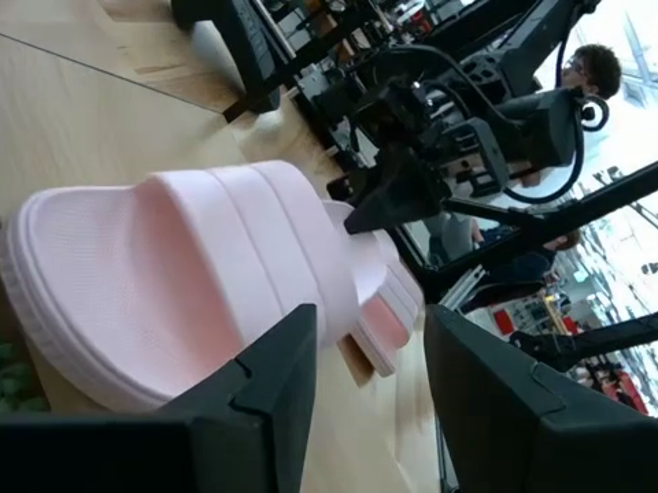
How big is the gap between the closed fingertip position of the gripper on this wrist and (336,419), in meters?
0.21

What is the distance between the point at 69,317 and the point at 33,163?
0.08 metres

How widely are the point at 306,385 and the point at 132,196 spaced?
0.454 feet

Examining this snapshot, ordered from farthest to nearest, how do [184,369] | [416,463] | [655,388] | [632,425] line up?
[655,388], [416,463], [184,369], [632,425]

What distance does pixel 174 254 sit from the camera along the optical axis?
18.5cm

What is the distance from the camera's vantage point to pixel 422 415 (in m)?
0.54

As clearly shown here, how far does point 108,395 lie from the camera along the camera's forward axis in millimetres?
148

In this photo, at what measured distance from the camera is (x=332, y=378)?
316 millimetres

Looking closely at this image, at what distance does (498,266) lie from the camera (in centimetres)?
78.6

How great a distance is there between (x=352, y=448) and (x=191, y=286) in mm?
176

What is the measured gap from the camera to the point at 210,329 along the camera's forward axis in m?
0.18

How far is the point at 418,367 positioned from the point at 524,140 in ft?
1.16

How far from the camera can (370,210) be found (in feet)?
1.18

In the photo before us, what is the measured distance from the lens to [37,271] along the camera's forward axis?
14.3 cm

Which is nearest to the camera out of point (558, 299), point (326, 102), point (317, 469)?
point (317, 469)

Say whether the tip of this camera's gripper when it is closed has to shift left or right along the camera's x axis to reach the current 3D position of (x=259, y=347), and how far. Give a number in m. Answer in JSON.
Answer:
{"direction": "left", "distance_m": 0.025}

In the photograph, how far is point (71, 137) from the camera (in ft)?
0.68

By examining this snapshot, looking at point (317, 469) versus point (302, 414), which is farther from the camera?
point (317, 469)

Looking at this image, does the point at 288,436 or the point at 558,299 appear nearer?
the point at 288,436

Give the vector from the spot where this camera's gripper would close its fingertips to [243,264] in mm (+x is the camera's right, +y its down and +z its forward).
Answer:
(-50, -12, 88)

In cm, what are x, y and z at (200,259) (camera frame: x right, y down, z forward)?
(-5.2, 0.5, 18.3)

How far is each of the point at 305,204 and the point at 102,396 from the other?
0.14m

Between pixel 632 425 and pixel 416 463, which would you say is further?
pixel 416 463

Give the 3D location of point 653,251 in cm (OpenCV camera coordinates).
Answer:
(279.6, 4.2, 372.9)

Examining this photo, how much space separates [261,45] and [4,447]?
53.4cm

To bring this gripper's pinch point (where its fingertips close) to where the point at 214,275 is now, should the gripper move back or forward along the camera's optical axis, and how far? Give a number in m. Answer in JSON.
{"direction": "forward", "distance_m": 0.073}

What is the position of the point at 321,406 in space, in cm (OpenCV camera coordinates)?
(-0.5, 10.4, 28.7)
